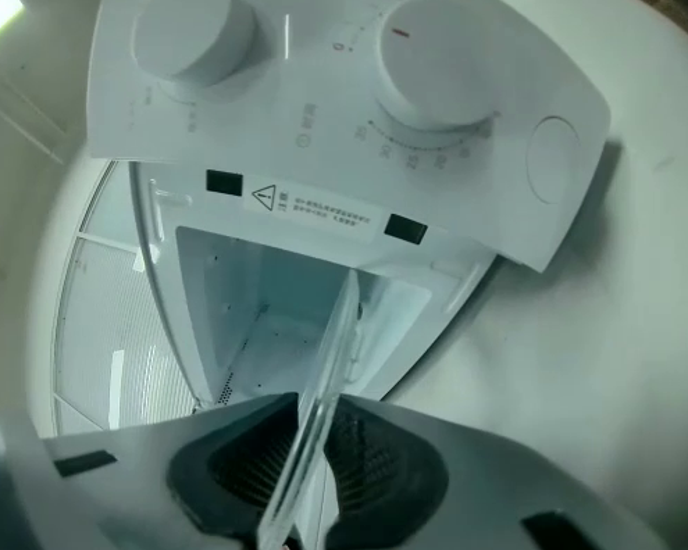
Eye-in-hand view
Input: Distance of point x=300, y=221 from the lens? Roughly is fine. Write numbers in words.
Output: eleven centimetres
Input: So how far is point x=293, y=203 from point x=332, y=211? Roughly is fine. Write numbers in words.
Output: two centimetres
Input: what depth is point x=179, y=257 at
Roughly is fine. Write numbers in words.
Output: twelve centimetres
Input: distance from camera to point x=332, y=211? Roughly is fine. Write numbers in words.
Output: ten centimetres
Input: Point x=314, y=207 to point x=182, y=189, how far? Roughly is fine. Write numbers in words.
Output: eight centimetres
